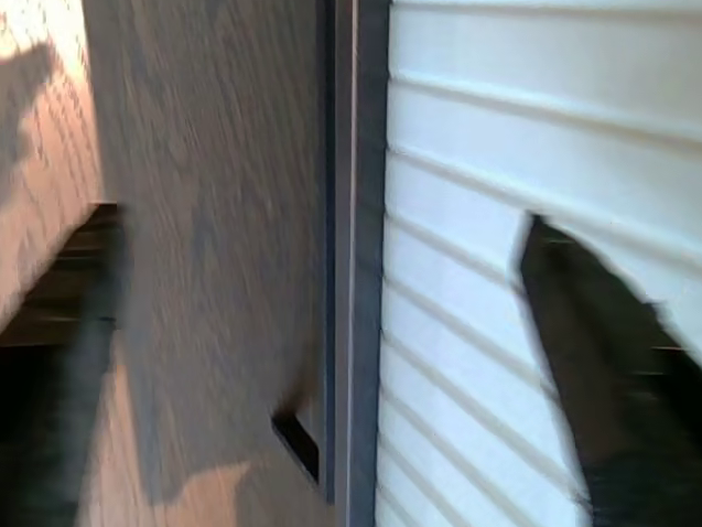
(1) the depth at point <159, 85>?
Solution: 445 mm
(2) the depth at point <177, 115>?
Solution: 457 mm
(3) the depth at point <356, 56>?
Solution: 360 mm
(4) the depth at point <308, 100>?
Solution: 499 mm
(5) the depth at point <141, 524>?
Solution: 554 mm
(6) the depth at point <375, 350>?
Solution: 421 mm
